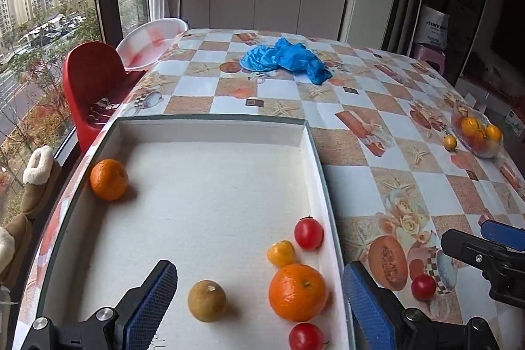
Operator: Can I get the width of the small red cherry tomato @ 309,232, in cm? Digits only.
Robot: 2.2
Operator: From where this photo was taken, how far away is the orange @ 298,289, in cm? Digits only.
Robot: 14.2
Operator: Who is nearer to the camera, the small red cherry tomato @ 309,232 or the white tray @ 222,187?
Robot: small red cherry tomato
